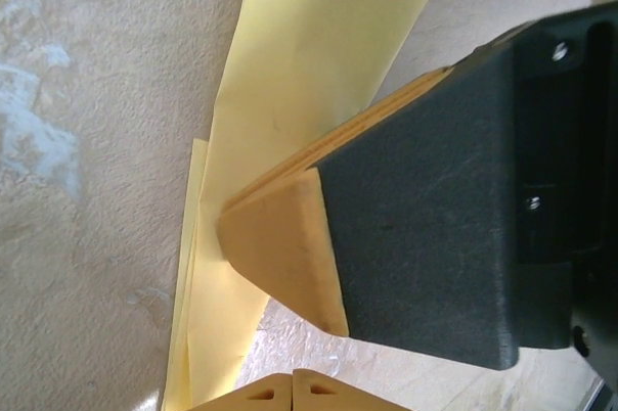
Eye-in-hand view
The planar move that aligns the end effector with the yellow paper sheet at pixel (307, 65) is 5 millimetres to the right and 67 millimetres up.
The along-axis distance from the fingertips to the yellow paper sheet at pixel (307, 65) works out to 60 millimetres.
